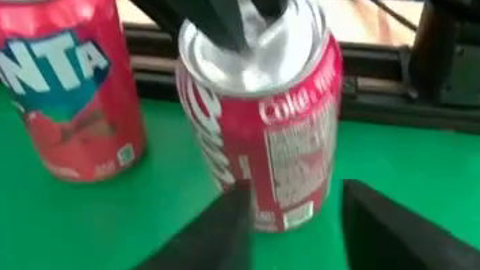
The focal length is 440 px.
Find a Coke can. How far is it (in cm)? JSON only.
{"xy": [281, 130], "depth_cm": 15.6}
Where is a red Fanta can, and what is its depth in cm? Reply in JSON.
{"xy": [65, 76], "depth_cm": 20.7}
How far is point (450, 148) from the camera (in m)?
0.29
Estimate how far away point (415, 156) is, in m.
0.29
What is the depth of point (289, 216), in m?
0.21
